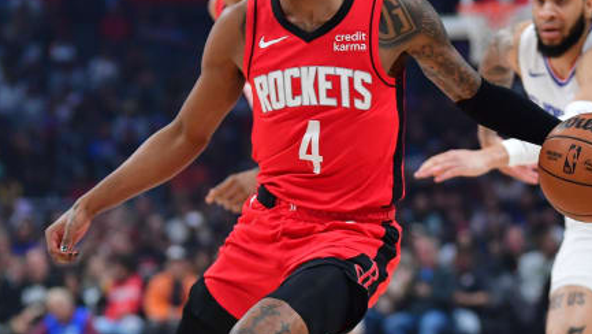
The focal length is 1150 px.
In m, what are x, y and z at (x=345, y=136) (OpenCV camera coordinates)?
(0.16, -0.10, 3.75)

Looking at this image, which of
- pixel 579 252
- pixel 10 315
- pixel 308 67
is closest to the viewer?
pixel 308 67

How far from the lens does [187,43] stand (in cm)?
1865

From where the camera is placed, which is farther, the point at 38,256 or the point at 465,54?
the point at 465,54

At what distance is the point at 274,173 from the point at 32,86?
14445mm

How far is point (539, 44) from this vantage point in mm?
5107

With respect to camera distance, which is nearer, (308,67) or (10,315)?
(308,67)

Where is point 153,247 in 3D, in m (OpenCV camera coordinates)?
(-1.57, 0.88, 12.74)

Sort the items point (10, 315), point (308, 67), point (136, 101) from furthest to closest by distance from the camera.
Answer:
point (136, 101), point (10, 315), point (308, 67)

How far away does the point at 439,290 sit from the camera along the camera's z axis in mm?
10714

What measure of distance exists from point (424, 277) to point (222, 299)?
7290 millimetres

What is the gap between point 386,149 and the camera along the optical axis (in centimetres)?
381

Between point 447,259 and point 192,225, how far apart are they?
310cm

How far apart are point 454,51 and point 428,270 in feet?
24.1

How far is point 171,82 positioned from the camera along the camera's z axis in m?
17.4

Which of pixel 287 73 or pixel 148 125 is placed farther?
pixel 148 125

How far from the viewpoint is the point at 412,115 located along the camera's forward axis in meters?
16.1

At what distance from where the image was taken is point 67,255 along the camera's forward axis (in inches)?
155

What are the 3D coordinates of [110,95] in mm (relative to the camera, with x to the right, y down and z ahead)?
(-2794, -1079, 17206)

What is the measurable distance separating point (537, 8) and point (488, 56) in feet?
1.20

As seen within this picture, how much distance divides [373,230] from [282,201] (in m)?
0.32

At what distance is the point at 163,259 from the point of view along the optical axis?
41.5ft

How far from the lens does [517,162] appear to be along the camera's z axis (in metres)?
4.53
